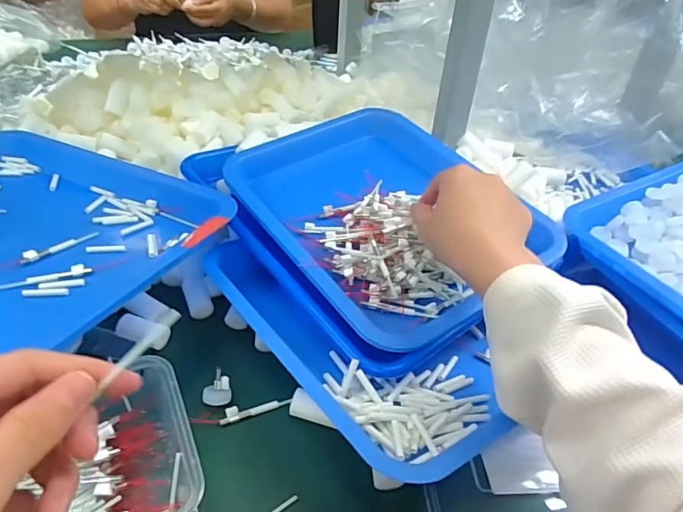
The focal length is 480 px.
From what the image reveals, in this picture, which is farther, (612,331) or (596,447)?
(612,331)

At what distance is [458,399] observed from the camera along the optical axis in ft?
1.16

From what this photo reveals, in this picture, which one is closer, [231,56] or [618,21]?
[618,21]

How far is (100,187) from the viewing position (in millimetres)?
488

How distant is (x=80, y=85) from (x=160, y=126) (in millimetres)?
107

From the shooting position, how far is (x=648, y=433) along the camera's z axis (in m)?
0.22

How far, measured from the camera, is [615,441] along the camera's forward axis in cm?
22.5

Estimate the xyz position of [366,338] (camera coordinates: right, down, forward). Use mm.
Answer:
(18, 62, 362)

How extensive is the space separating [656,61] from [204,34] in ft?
2.56

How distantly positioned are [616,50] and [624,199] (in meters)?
0.27

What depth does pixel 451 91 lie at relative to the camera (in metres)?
0.55

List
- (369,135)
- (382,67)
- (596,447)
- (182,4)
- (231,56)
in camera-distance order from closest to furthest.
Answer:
(596,447), (369,135), (382,67), (231,56), (182,4)

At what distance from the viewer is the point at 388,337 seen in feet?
1.19

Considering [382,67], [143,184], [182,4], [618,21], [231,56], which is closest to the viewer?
[143,184]

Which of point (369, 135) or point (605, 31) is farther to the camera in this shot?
point (605, 31)

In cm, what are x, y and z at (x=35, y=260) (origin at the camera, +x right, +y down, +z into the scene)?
(-24.6, 0.3, 38.8)

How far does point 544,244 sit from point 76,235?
0.41m

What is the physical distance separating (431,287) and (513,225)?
9.1cm

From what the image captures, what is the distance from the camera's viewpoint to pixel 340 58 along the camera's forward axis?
0.82 meters

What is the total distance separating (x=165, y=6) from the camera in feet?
3.29

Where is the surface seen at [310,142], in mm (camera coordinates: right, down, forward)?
(-35, -127, 536)

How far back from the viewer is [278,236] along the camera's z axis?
421 mm
